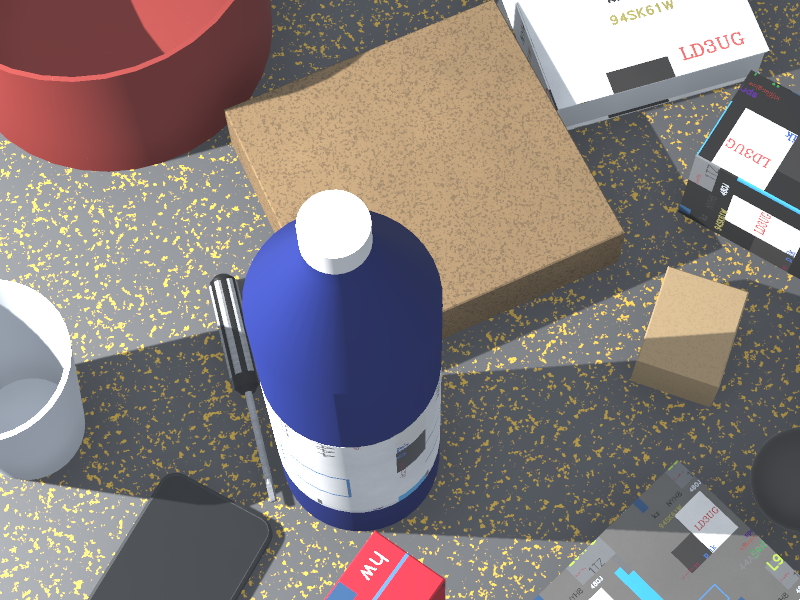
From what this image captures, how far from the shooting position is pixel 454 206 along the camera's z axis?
38.81 inches

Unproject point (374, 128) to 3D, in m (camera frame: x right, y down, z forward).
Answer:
(-0.015, -0.099, 1.005)

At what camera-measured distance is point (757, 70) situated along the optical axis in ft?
3.475

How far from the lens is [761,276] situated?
3.326 feet

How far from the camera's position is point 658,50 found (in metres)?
1.036

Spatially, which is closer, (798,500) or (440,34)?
(798,500)

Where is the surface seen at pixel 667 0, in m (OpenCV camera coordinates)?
(0.161, -0.180, 1.049)

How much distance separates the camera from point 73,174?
1045 mm

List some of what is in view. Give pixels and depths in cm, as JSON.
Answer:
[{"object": "screwdriver", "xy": [239, 356], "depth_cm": 98.3}]

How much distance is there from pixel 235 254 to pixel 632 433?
0.831ft

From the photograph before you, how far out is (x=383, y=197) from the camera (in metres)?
0.989

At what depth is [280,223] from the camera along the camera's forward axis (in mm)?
983

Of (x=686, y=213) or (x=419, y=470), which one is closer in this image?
(x=419, y=470)

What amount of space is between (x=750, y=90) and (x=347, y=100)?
0.230m

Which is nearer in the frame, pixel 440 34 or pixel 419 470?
pixel 419 470

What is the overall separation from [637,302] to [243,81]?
0.877ft

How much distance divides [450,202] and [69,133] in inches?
8.75

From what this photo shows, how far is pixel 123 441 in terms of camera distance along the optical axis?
0.982m
